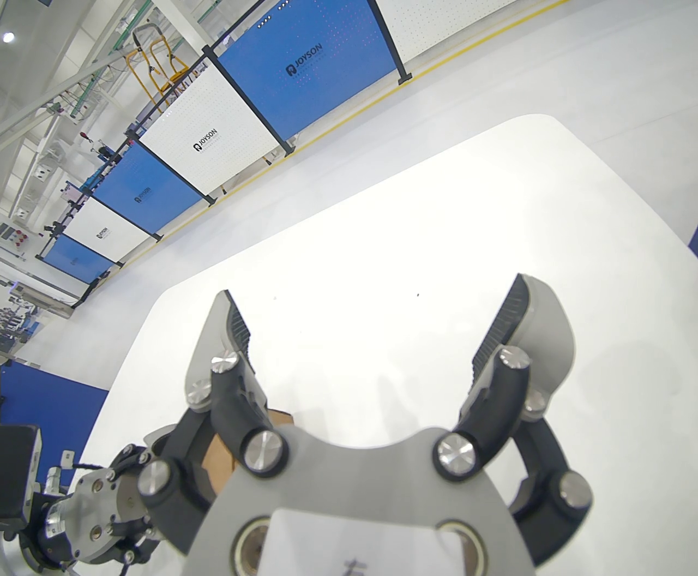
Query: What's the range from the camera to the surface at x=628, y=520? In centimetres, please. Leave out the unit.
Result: 14.0
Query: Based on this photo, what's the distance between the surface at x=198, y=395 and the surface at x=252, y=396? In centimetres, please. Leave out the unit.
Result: 1.5
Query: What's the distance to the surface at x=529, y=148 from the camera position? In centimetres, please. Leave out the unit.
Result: 34.0
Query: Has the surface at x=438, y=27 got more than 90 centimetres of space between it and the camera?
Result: Yes.
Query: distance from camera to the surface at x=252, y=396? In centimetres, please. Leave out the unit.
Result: 8.1
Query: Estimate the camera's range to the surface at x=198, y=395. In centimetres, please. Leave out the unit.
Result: 7.5
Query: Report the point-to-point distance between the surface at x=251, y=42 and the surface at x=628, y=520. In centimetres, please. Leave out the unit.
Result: 337.1
